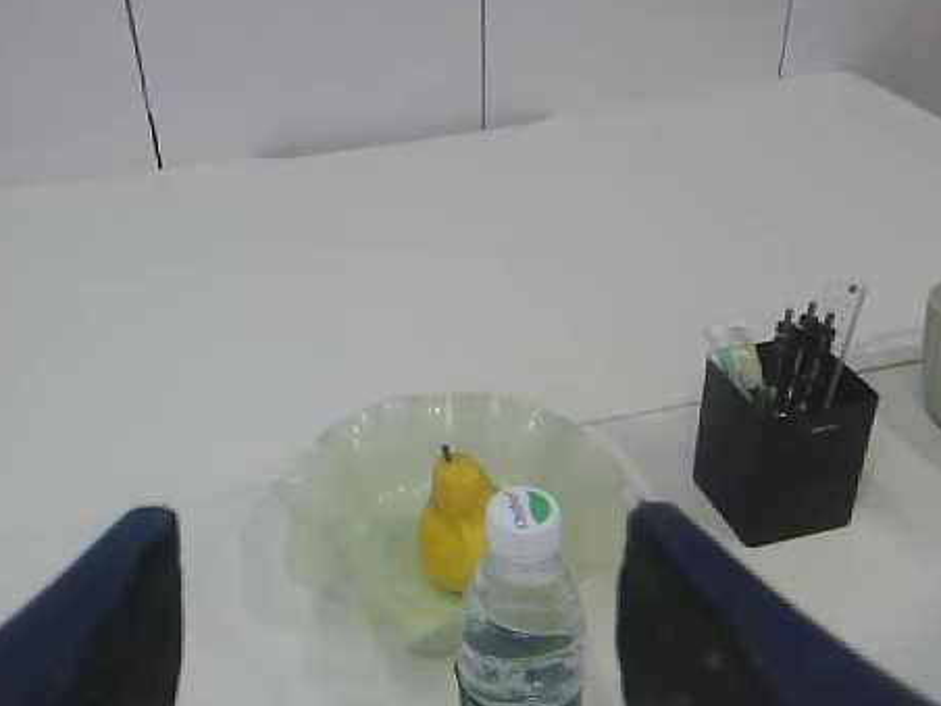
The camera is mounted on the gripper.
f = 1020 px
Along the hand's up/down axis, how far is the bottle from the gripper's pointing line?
23.8 centimetres down.
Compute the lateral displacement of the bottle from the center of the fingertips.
5.8 centimetres to the right.
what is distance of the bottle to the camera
About 45.4 centimetres.
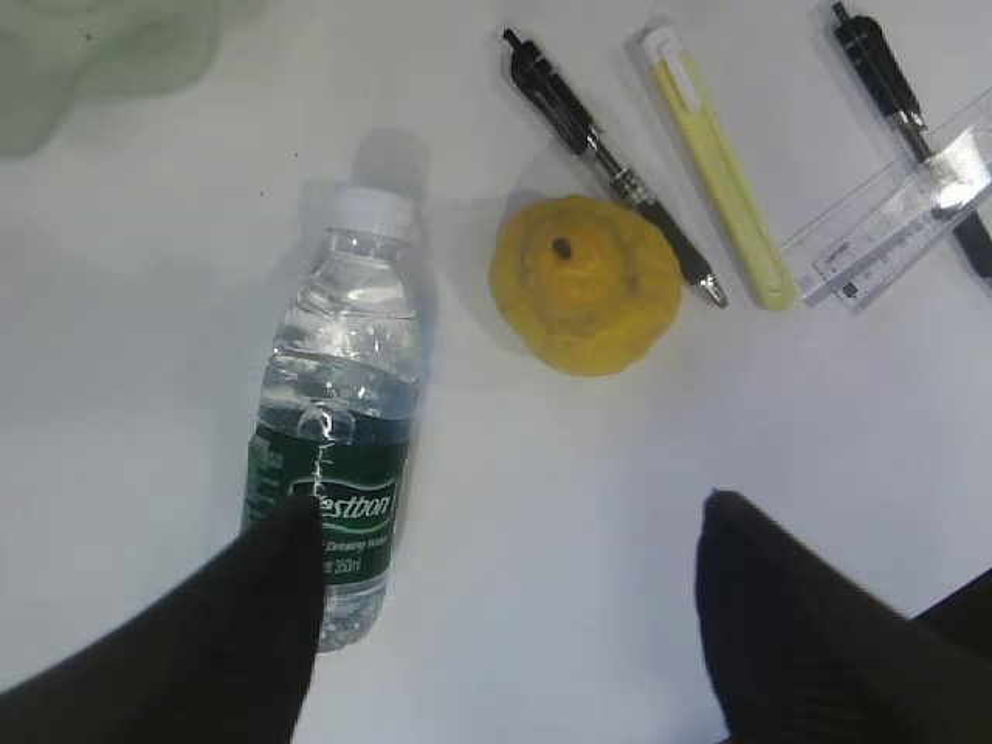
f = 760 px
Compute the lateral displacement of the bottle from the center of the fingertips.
6.2 centimetres to the left.
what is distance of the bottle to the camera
About 27.8 centimetres.
